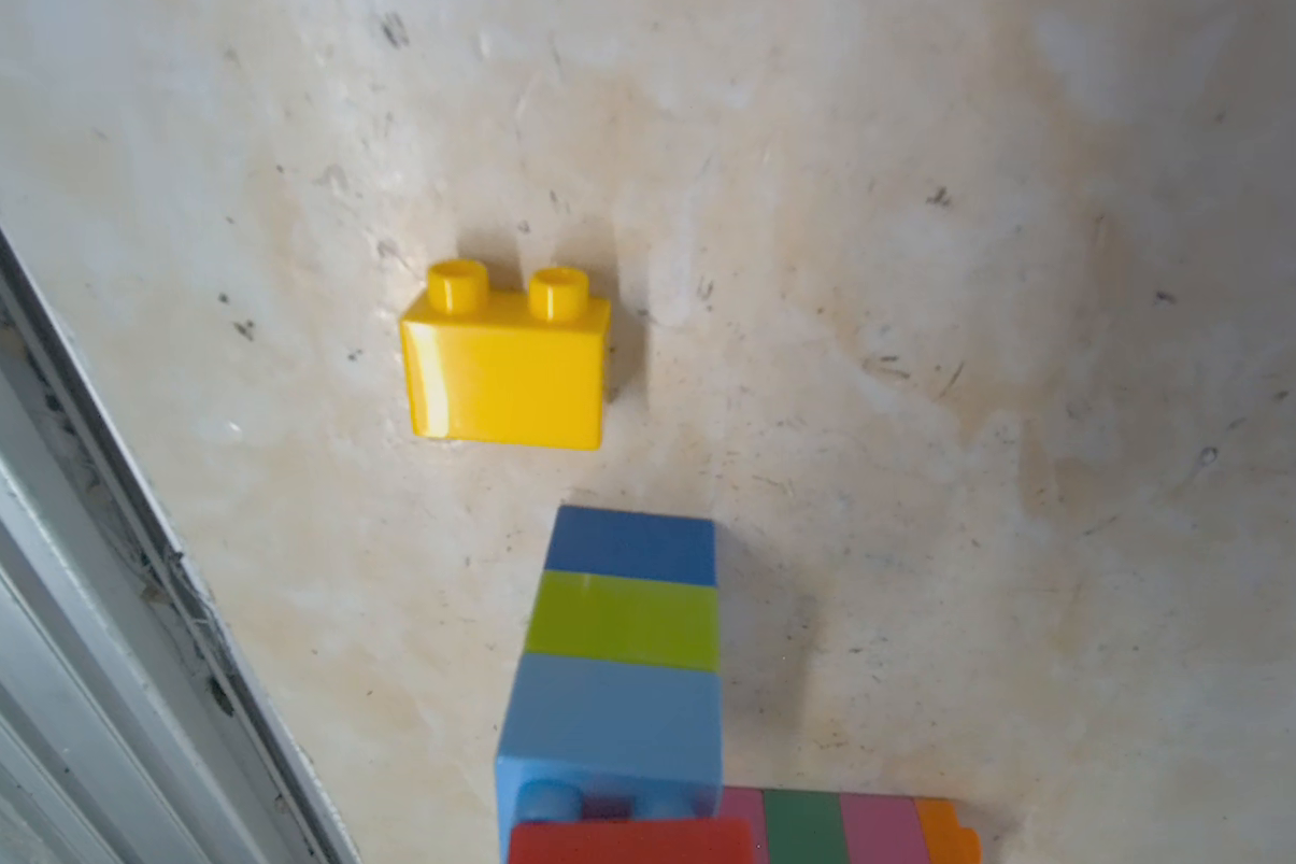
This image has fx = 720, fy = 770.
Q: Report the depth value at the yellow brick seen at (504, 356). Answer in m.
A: The camera is 0.114 meters from the yellow brick seen at (504, 356).
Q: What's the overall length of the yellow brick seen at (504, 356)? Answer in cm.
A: close to 3.2 centimeters
